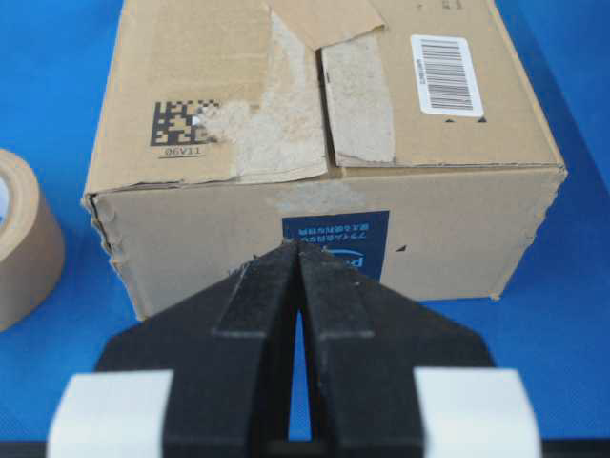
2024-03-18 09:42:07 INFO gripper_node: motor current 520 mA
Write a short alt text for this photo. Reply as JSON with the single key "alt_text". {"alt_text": "A dark gripper in front of a worn cardboard box on a blue surface, with a roll of tape at the left"}
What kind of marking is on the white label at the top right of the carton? A black barcode
how far past pixel (458,343) is the box at (325,152), depth-wise
Use meters. Digits only. 0.19
Depth check: which is nearer the camera, pixel (555,20) or pixel (150,266)? pixel (150,266)
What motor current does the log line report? The log line reports a motor current of 520 mA.
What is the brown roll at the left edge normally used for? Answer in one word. Sealing
Report the depth value at pixel (524,429). Use meters. Digits only. 0.07
I need to know which is nearer the camera, pixel (85,304) or pixel (442,91). pixel (442,91)
